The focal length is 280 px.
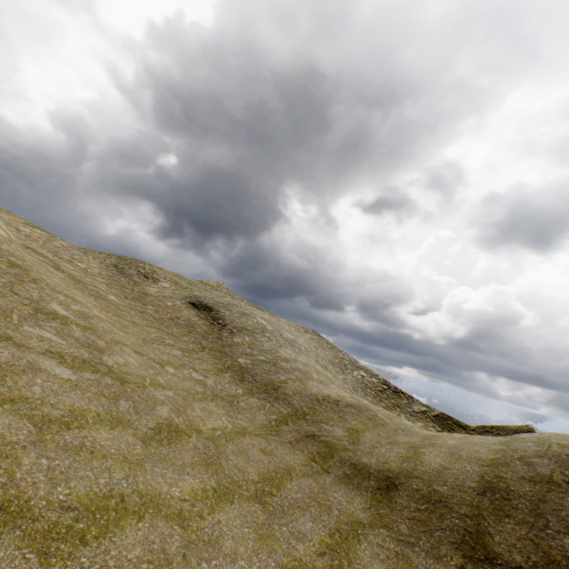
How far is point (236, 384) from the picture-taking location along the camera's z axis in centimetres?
1833

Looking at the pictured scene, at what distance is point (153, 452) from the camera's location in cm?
930

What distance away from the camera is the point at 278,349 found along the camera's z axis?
27.0 m

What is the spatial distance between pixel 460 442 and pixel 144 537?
598 inches

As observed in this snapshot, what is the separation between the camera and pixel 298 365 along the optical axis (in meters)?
24.6

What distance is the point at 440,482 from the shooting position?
11547 mm

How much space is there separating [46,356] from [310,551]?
10673 mm

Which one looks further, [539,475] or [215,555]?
[539,475]

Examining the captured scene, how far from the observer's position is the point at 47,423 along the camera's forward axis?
762 cm

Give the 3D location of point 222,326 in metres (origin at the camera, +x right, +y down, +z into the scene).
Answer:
(-6.01, 4.11, 27.67)

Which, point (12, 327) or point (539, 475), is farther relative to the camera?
point (539, 475)

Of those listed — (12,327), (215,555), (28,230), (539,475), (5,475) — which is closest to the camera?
(5,475)

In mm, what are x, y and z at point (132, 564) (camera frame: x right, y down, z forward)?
(-3144, 5785, 5867)

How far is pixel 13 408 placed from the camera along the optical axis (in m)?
7.36

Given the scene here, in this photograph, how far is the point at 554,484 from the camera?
10.8 meters

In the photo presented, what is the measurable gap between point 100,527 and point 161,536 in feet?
4.58

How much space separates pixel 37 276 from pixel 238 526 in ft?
48.8

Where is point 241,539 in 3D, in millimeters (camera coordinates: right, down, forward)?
(-1171, 6918, 7727)

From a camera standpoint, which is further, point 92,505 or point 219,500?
point 219,500

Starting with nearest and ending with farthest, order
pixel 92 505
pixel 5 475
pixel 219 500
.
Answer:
pixel 5 475, pixel 92 505, pixel 219 500

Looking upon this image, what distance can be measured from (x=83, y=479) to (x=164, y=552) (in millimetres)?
2562

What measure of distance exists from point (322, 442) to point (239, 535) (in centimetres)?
723

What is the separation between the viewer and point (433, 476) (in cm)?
1191
